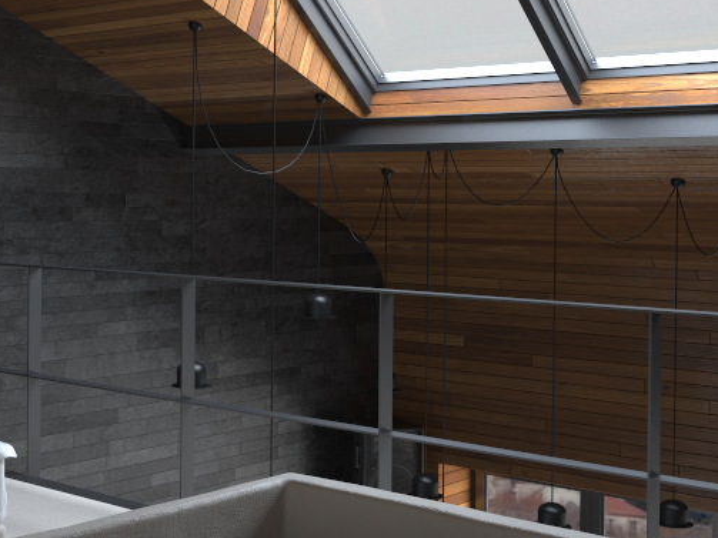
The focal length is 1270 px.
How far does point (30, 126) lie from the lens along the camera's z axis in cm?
702

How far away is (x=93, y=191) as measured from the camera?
24.4 feet

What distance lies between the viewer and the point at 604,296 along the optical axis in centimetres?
879

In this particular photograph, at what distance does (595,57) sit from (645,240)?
6.56ft

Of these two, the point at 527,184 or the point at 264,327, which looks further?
the point at 264,327

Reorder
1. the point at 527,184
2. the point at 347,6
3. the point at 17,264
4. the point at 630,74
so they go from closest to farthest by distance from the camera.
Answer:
the point at 17,264, the point at 630,74, the point at 347,6, the point at 527,184

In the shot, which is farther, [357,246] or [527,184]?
[357,246]

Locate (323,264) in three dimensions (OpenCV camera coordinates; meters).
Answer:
(-0.26, -0.03, 9.25)

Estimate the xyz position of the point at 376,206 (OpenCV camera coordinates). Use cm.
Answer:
(11, -44, 880)

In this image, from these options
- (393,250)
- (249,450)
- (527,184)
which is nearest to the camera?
(527,184)

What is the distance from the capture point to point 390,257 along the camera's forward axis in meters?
9.66

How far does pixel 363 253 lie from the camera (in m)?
9.64

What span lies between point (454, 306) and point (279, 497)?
672cm

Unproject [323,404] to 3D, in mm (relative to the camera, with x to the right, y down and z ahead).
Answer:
(-266, 987, 9327)

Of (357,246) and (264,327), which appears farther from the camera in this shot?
(357,246)

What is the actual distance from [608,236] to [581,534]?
5.91 metres

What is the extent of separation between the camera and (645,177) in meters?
7.15

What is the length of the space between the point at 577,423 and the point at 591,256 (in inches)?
47.4

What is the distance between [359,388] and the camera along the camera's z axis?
9669 millimetres

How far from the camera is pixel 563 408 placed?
9037mm

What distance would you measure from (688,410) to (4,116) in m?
4.73

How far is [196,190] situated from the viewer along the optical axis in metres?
8.14

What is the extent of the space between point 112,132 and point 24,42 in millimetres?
827
